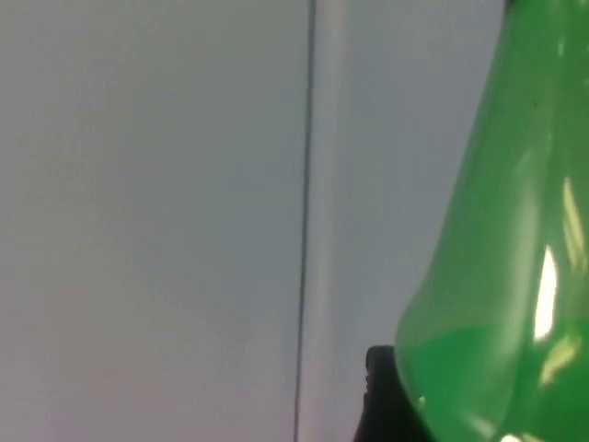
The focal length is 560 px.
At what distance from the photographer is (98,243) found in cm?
30.9

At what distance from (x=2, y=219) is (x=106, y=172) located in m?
0.06

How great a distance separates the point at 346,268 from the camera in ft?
1.14

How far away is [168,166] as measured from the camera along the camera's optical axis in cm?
31.0

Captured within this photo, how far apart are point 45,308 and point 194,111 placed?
0.439 ft

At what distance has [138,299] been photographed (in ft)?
1.03

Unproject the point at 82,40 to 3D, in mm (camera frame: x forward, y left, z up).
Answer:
(282, 107, 94)

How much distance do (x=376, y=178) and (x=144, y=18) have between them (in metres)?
0.15

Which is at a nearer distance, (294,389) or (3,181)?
(3,181)

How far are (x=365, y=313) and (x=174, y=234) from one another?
0.427 ft

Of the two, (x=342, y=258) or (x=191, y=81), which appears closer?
(x=191, y=81)

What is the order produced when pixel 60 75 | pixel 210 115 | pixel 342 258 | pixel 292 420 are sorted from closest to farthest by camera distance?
pixel 60 75 → pixel 210 115 → pixel 342 258 → pixel 292 420

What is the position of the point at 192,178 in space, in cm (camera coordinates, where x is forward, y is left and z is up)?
(31.5, 5.9, 3.0)

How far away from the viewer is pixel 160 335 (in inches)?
12.78

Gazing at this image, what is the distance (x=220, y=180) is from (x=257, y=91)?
0.05 meters

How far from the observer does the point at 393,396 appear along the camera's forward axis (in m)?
0.09

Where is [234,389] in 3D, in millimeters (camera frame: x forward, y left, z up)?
(355, 40, -99)

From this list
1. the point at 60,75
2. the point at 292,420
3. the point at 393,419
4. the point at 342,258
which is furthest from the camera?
the point at 292,420

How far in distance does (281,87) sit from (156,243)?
0.11 metres

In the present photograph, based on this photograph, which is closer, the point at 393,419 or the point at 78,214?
the point at 393,419

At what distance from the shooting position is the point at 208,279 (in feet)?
1.08

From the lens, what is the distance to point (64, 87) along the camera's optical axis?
0.28m

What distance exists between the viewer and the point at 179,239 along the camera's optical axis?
32.1cm
